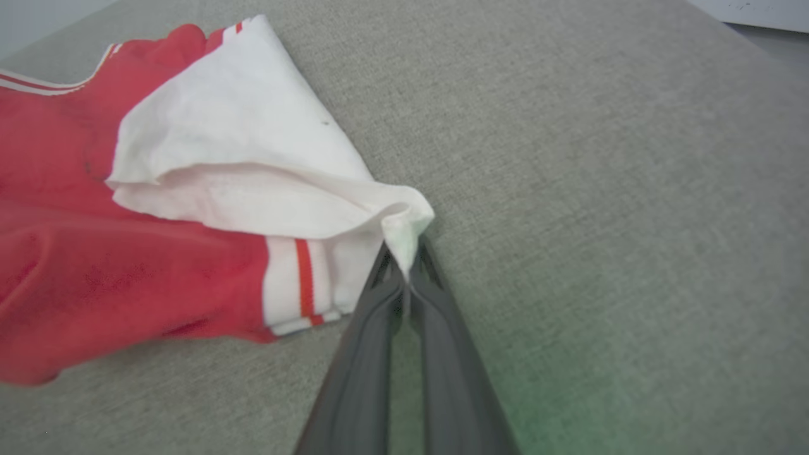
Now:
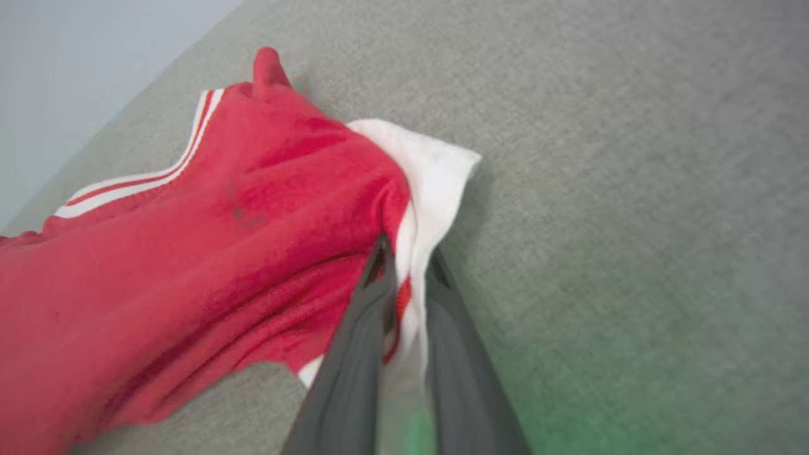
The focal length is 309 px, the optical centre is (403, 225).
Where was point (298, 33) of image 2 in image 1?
out of view
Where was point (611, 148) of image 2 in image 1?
[522, 87]
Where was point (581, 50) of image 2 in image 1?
[516, 25]
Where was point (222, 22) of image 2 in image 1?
out of view
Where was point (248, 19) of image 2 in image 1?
out of view
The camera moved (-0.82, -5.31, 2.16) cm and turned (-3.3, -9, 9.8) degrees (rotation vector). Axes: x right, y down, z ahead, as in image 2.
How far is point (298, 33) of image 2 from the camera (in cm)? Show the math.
Same point in image 1: out of view, so can't triangulate
Estimated depth ≈ 18.5 cm
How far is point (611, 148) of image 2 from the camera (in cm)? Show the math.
Same point in image 1: (522, 87)
Lens distortion: small
Without the rotation = (522, 87) rotated by (3.3, 9, -9.8) degrees = (556, 29)
Disparity in y = 29 - 148 = -119 px
Pixels from centre = 29 - 225 = -196 px
Depth = (focal length * move down - pixels from centre * move ahead) / disparity = (309 * (-5.31) - (-196) * 2.16) / (-119) = (-1640.79 - (-423.36)) / (-119) = -1217.43 / (-119) = 10.2 cm
